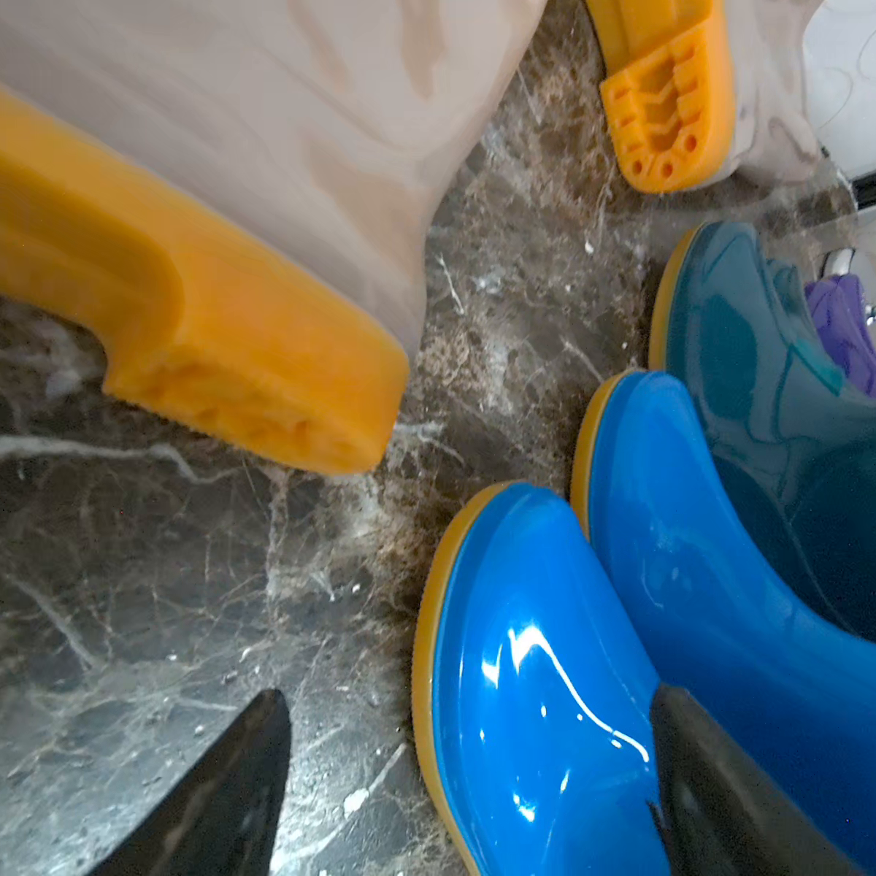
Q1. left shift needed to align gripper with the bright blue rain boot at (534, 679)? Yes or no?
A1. no

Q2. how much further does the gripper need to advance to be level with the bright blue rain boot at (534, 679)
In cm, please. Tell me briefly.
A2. 5.3cm.

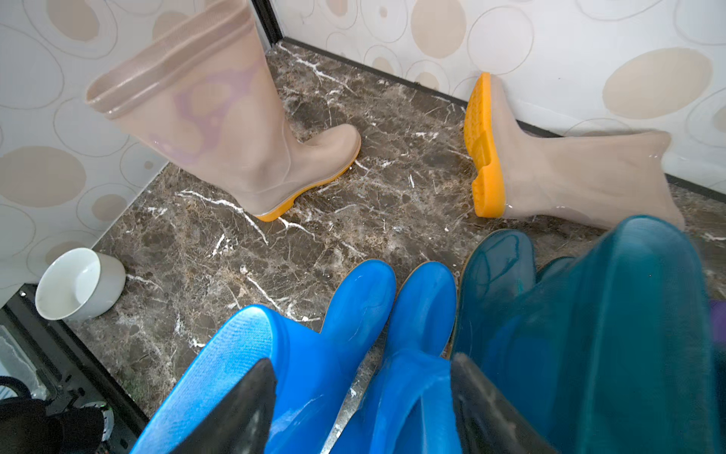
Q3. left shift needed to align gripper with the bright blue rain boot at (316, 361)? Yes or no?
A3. yes

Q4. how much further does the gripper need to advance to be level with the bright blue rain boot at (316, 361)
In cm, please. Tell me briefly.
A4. 6.8cm.

